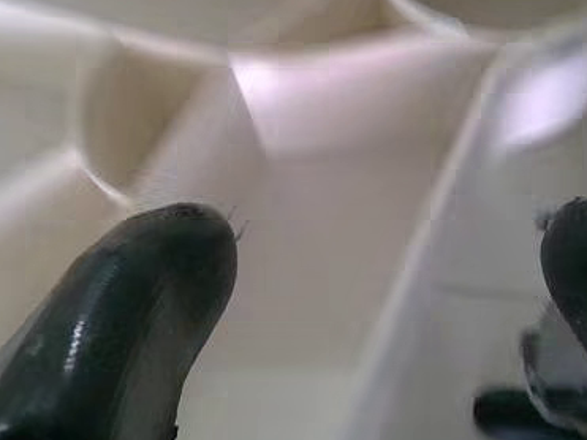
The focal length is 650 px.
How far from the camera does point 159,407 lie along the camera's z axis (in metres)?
0.076

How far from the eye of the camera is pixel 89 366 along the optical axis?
6.3 centimetres

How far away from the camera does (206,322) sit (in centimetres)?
9.6

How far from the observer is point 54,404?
59 millimetres

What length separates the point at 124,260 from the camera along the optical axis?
0.249ft

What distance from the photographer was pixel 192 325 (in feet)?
0.292

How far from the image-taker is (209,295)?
0.313 ft

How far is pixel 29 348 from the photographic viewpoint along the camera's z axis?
0.209ft

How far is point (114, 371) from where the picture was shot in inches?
2.53
